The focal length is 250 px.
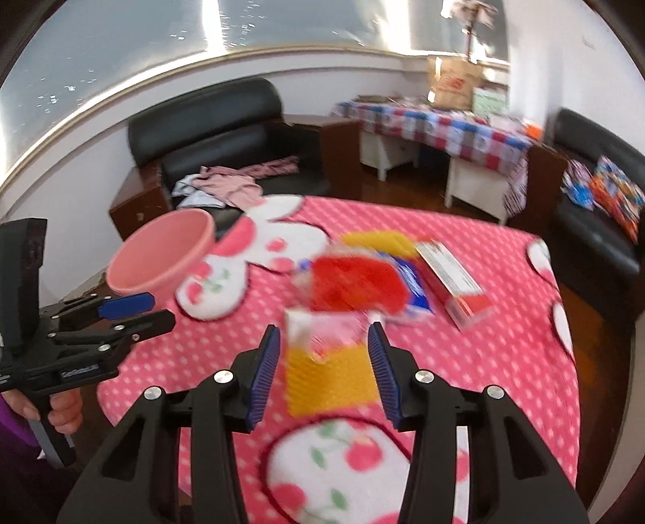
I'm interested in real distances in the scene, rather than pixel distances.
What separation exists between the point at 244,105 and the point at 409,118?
0.892m

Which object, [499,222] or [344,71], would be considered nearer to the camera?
[499,222]

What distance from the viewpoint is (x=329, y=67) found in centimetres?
128.8

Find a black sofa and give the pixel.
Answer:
(596, 225)

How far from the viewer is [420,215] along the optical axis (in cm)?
36.5

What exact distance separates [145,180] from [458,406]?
0.909 meters

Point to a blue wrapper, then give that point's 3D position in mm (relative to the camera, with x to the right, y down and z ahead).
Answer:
[415,290], at (95, 26, 245)

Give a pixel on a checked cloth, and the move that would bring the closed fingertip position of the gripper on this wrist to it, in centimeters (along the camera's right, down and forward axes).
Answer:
(443, 125), offset (61.6, -76.2, 89.2)

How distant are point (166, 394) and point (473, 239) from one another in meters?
0.386

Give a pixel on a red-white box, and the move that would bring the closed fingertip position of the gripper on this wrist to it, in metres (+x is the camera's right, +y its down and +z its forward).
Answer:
[455, 277], offset (0.150, -0.023, 0.127)

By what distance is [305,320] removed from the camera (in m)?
0.214

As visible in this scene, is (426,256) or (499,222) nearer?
(426,256)

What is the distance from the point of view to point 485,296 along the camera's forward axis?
0.232 m

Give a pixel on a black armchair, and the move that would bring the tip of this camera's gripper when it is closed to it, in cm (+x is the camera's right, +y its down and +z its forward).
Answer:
(226, 133), offset (-47.7, -68.3, 89.3)

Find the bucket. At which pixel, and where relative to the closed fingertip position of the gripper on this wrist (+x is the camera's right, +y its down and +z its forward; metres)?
(161, 258), offset (-0.357, -0.054, 0.331)

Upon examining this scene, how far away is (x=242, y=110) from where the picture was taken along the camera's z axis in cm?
102.1

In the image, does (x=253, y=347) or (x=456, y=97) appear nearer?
(x=253, y=347)

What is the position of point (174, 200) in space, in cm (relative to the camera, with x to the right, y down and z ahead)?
(-62.7, -27.3, 88.2)

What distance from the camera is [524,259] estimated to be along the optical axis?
0.904 feet

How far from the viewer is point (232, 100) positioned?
98.6 centimetres

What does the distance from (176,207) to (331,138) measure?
0.648 metres

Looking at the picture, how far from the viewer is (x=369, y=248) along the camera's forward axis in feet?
0.901

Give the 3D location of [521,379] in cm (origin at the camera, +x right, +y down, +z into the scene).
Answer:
(20.2, 11.6, 17.2)
